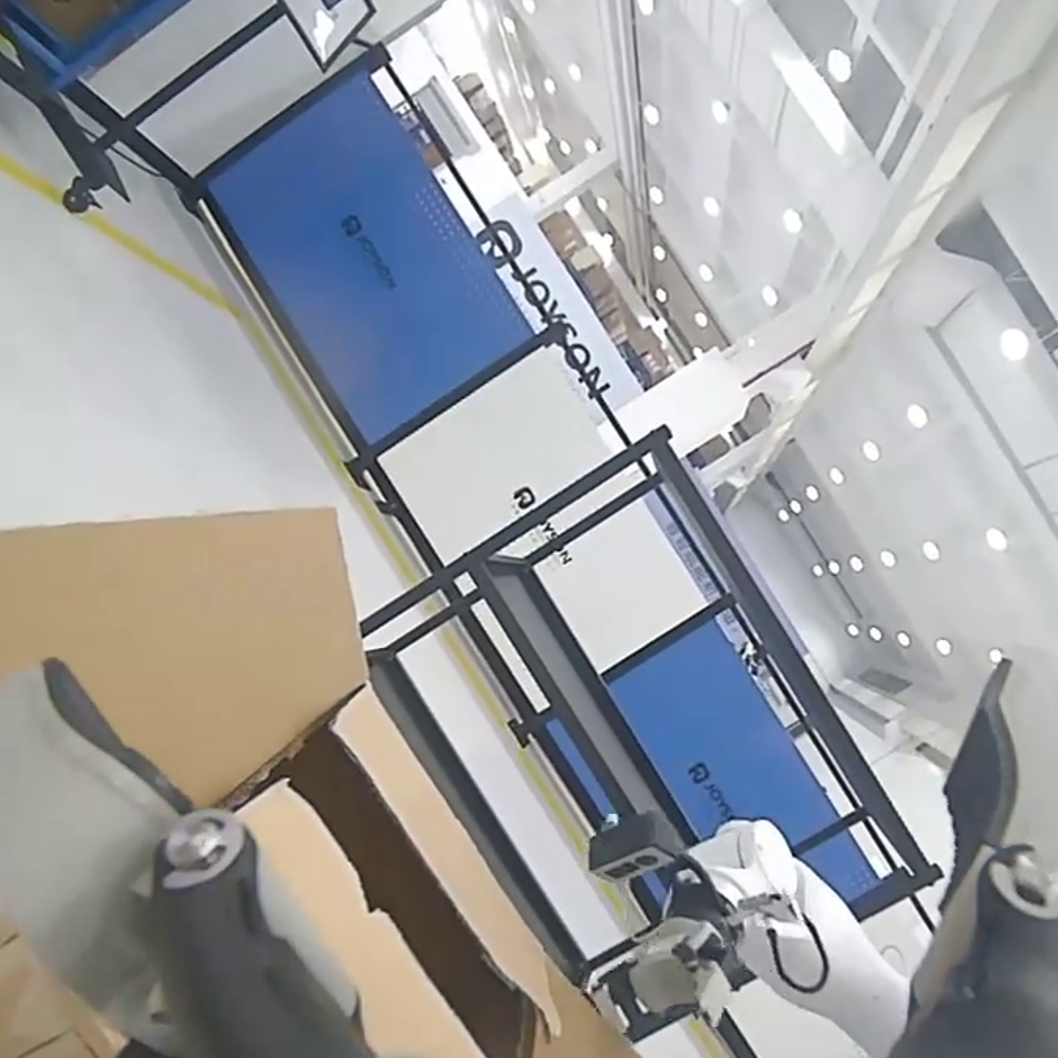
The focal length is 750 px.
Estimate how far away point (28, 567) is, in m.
0.223
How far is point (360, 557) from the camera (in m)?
2.889
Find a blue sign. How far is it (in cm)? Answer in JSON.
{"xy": [396, 307], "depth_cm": 318.1}
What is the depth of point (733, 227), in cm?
581.9
